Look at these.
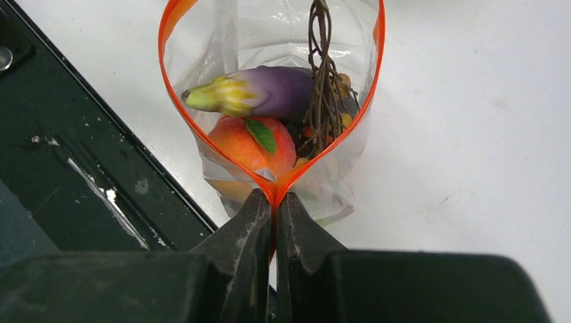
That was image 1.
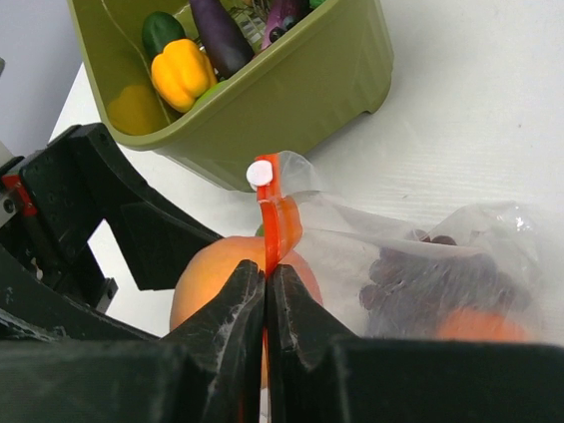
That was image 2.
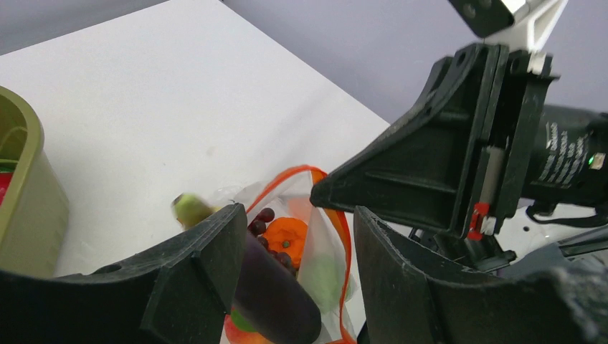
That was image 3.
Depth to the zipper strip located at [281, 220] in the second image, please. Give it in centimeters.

Around 14.4cm.

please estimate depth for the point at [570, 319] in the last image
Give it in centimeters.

Around 3.0cm.

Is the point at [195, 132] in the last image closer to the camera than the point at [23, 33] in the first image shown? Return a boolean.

False

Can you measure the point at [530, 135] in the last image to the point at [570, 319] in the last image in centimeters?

Around 14.7cm.

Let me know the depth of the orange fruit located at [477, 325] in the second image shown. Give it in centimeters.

Around 33.2cm.

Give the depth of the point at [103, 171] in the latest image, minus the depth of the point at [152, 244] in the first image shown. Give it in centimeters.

7.8cm.

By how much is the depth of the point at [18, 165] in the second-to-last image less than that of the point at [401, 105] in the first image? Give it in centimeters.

21.3cm.

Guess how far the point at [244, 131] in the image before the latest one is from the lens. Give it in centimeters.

Around 37.4cm.

